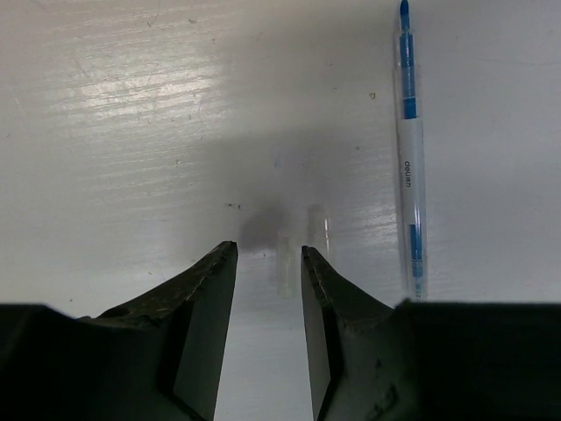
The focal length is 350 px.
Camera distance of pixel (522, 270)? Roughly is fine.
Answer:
Estimated at 0.18 meters.
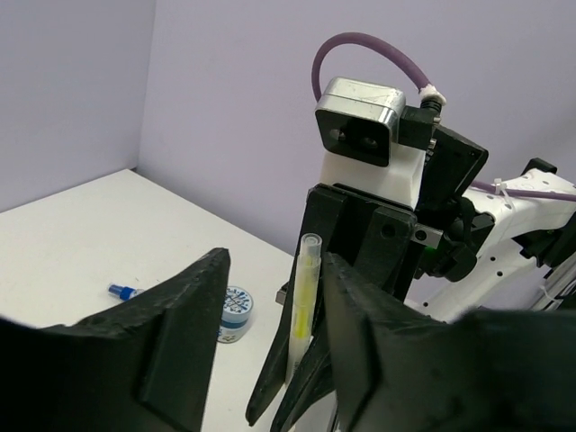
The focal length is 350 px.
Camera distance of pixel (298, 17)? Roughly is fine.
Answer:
Estimated at 0.68 meters.
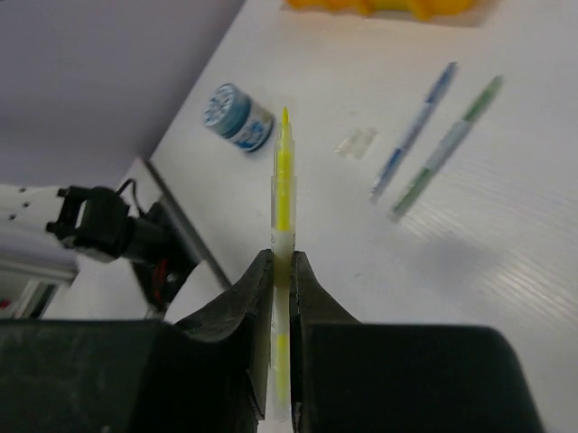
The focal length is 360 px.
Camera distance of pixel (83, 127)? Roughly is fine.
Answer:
Estimated at 0.67 meters.
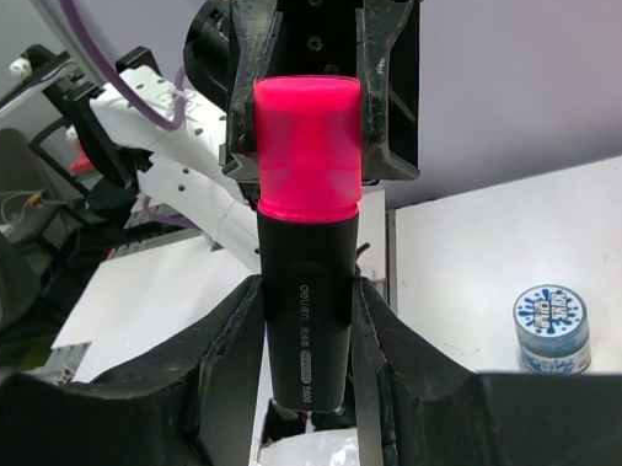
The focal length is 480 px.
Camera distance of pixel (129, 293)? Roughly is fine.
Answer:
Estimated at 0.87 meters.
